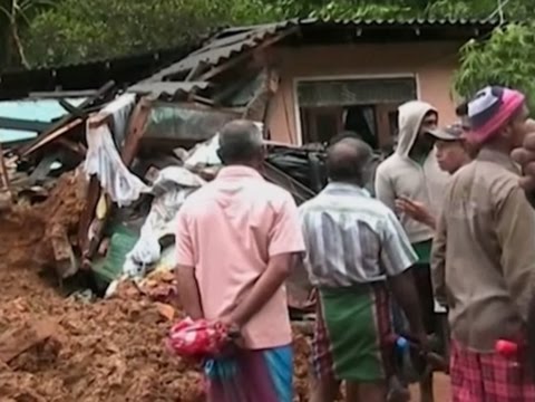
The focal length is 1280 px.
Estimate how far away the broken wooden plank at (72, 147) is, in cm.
1185.2
